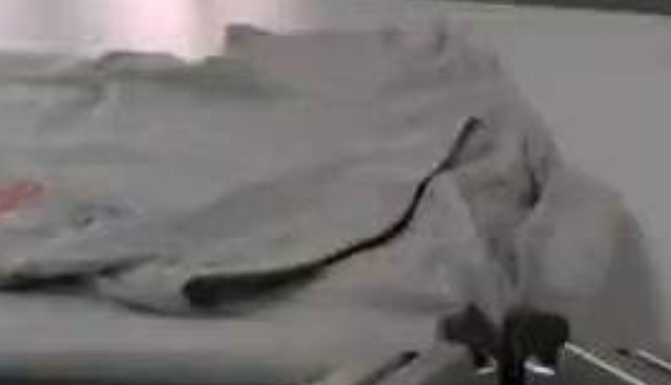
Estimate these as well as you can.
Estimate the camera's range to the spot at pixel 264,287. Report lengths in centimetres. ~29.0 cm
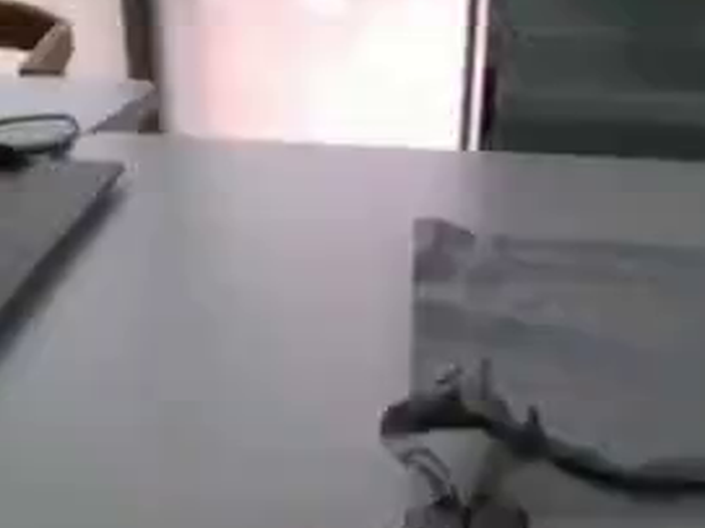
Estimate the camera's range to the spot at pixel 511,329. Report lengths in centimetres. ~40.5 cm
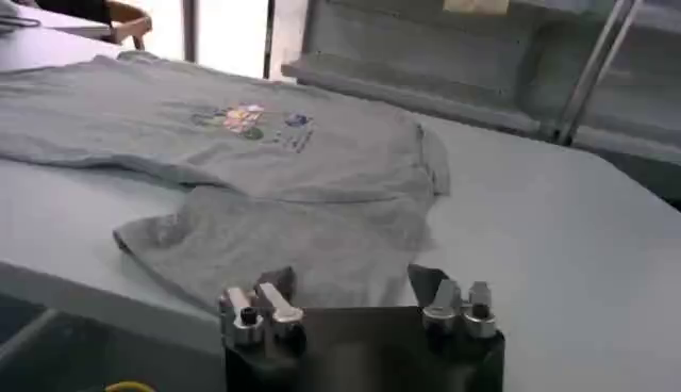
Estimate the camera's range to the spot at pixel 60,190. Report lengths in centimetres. ~26.6 cm
